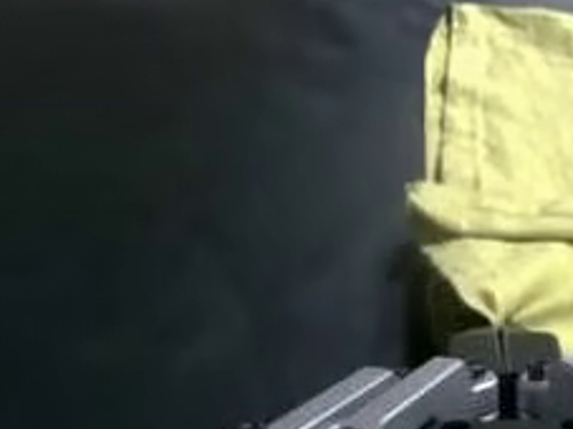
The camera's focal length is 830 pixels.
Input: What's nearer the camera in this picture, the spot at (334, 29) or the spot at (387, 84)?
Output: spot at (387, 84)
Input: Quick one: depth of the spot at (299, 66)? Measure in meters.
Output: 0.444
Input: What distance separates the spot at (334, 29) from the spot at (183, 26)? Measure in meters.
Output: 0.088
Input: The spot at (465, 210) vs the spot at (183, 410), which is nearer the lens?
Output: spot at (183, 410)
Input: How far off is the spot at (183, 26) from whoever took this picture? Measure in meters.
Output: 0.501
